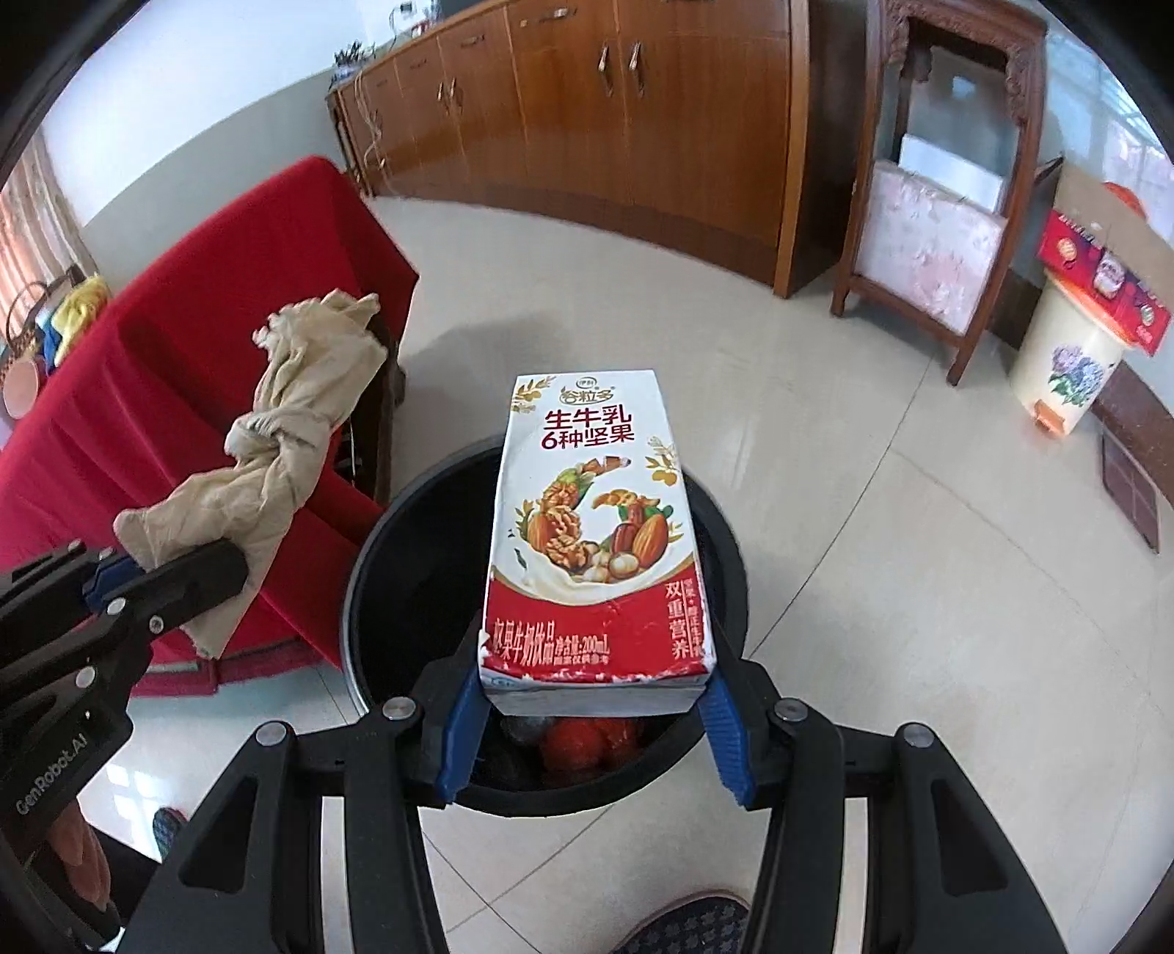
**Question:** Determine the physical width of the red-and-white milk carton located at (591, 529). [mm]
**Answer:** 50

